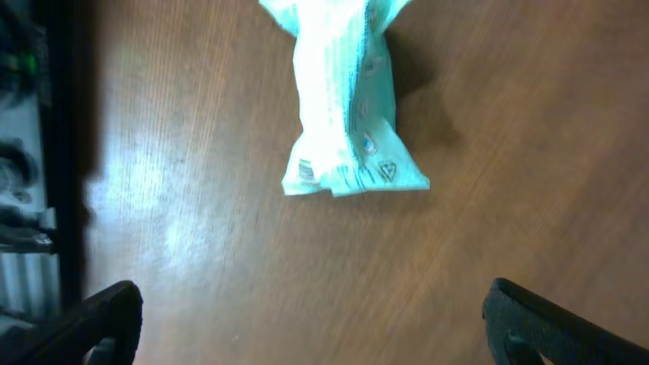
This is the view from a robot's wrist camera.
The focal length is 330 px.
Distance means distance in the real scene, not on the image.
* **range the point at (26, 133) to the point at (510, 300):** 25.6 cm
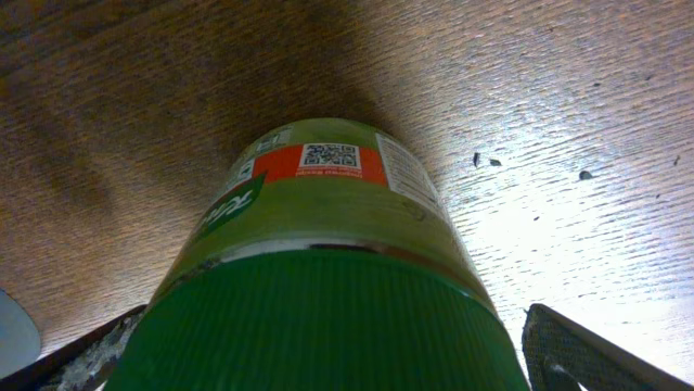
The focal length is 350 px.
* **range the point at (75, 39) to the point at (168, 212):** 5.4 cm
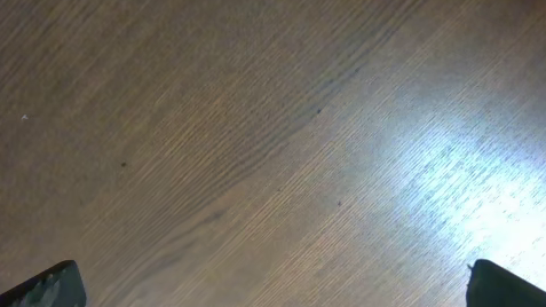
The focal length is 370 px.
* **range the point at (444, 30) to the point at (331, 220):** 17.9 cm
